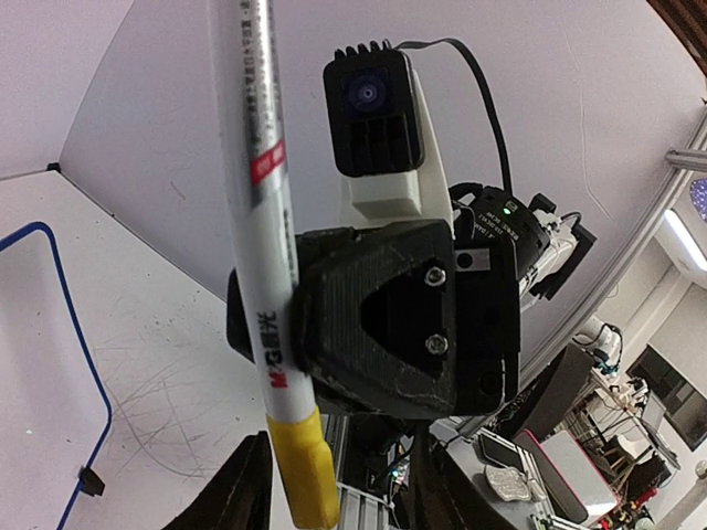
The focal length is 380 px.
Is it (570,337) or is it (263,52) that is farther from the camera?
(570,337)

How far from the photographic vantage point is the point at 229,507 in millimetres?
62

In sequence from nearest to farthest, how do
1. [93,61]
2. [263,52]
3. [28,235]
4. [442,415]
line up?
[263,52]
[442,415]
[28,235]
[93,61]

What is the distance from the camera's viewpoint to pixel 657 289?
3450 millimetres

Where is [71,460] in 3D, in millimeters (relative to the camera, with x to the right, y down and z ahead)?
(-226, 168, 223)

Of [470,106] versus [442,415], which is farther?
[470,106]

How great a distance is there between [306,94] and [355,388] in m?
0.585

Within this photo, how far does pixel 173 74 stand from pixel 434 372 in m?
0.688

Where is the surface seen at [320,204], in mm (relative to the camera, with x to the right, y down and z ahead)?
(-39, -89, 626)

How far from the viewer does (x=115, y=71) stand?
23.04 inches

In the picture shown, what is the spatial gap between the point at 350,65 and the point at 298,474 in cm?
14.0

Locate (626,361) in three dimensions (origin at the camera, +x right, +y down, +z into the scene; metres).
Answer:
(3.474, 1.271, 3.607)

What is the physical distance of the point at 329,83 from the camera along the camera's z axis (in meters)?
0.141

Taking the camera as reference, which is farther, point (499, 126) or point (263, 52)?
point (499, 126)

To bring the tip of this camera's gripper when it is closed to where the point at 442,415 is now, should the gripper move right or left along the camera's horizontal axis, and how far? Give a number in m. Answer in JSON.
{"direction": "right", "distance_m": 0.030}

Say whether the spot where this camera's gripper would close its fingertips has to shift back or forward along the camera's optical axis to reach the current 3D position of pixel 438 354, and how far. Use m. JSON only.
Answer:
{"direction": "forward", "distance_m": 0.017}

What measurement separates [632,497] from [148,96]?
3983mm

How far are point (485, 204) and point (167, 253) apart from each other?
23.66 inches

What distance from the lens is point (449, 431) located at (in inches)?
27.98

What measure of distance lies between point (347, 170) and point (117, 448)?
36.5cm

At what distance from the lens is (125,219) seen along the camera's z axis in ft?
2.101

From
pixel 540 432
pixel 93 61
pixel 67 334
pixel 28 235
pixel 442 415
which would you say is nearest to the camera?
pixel 442 415

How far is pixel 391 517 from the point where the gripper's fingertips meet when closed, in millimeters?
452

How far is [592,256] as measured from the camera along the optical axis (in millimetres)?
608

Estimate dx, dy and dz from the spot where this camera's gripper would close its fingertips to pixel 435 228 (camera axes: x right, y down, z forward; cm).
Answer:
(2.7, -6.1, 1.8)

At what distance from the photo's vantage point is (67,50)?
1.538 ft

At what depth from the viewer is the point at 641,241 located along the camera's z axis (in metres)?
0.568
